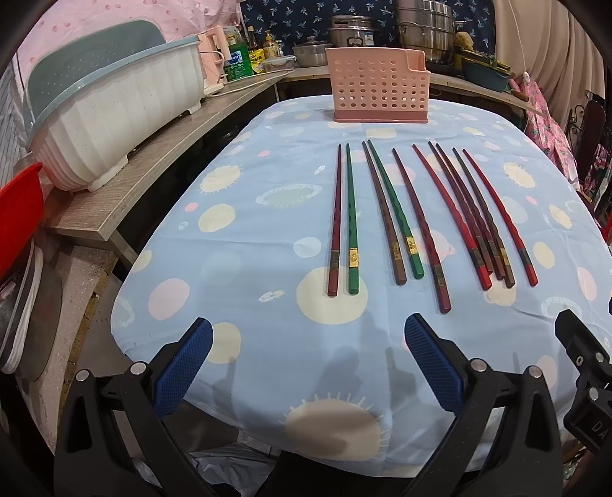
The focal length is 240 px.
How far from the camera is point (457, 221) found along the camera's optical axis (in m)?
0.198

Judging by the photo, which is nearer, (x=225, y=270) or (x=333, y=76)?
(x=225, y=270)

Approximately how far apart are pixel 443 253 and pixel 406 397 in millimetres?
123

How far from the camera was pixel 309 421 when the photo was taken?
4.64 inches

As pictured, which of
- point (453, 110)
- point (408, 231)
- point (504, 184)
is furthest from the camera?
point (453, 110)

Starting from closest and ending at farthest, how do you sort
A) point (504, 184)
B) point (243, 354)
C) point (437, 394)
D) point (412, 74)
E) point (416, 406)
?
point (437, 394) → point (416, 406) → point (243, 354) → point (504, 184) → point (412, 74)

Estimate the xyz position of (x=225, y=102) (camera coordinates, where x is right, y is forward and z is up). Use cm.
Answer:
(-17.9, 42.5, 32.1)

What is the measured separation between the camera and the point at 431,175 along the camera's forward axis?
0.250m

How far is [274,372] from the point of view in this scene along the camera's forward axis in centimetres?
14.2

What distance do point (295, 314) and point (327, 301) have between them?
2.5cm

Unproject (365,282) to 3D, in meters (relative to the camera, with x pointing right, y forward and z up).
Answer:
(0.045, 0.178, -0.027)

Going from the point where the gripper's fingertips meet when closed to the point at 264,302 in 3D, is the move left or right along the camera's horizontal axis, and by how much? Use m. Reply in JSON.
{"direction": "left", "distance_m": 0.033}

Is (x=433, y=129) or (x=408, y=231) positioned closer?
(x=408, y=231)

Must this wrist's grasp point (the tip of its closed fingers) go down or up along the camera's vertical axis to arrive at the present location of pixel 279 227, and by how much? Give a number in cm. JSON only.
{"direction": "up", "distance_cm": 5.5}

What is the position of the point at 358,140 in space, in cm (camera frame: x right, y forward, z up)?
(8.0, 32.9, 16.6)

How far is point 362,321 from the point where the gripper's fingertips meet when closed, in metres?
0.051

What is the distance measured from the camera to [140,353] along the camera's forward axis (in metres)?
0.158

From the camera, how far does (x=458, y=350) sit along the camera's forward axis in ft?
0.241

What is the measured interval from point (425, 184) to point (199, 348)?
0.269 m

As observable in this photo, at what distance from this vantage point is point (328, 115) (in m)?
0.425

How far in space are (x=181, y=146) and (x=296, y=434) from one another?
37.6 centimetres

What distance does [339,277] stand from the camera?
0.607ft

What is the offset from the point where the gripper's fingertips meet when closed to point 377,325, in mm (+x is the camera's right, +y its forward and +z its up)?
(50, 23, -19)

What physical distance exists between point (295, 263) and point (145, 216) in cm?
60.3

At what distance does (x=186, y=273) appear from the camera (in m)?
0.211

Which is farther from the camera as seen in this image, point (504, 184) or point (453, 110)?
point (453, 110)

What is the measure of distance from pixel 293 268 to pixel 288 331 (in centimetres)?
5.6
